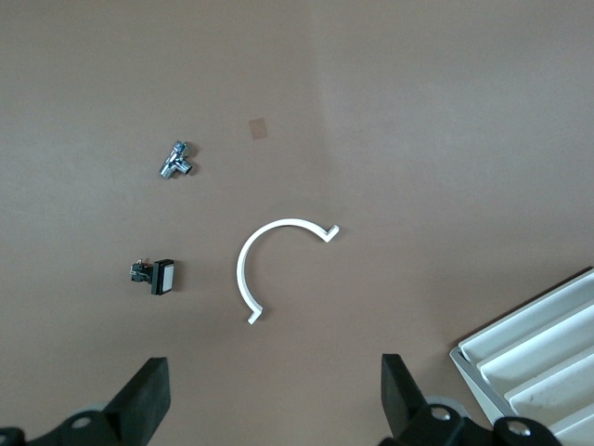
[request] Estimate the camera's range to point <396, 69>. [cm] Just the number.
[reply] 53.1
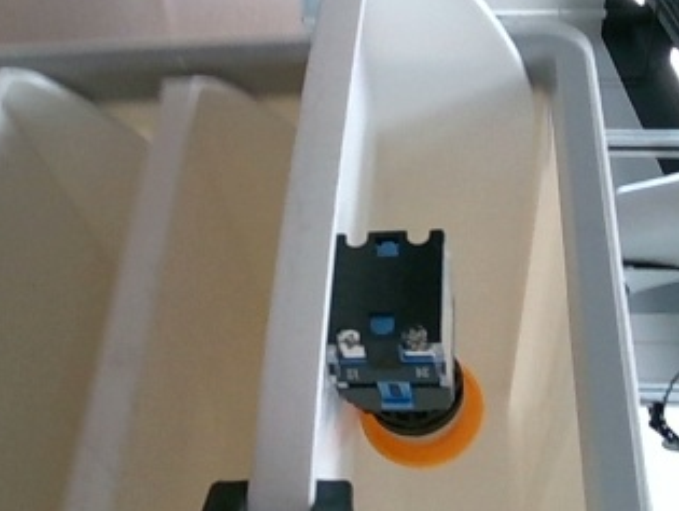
[request] Estimate the camera's range to point <414, 76>. [cm] Just the number.
[reply] 26.2
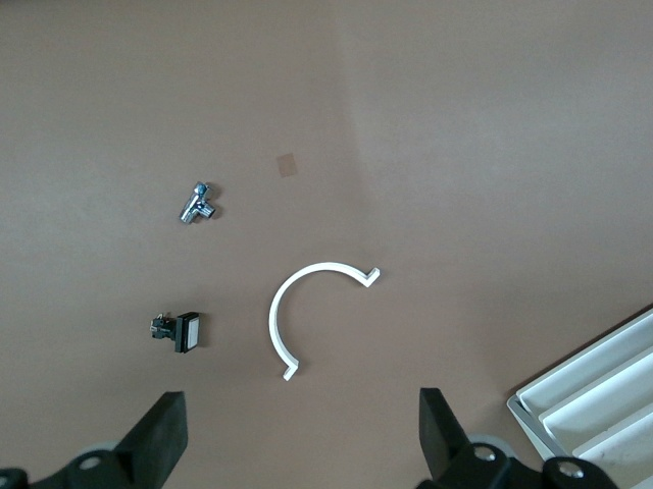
[request] Estimate the camera's range to point <280, 300>. [cm] Just the number.
[reply] 55.6
